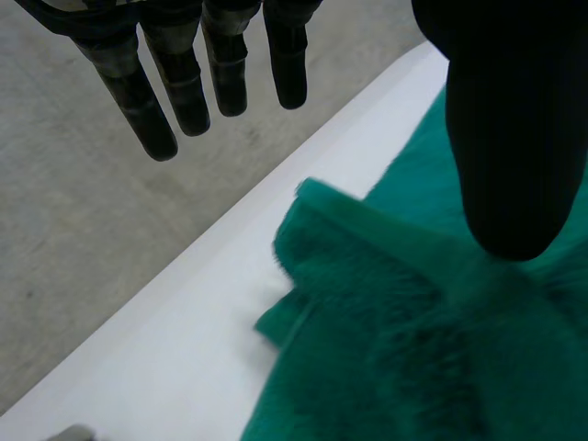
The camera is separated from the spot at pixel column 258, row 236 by 15.5 in.
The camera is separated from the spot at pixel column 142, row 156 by 22.3 in.
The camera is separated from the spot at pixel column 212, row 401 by 8.2 in.
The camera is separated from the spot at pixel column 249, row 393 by 7.7 in.
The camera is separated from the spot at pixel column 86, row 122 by 20.8 in.
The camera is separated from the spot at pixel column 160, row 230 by 22.8 in.
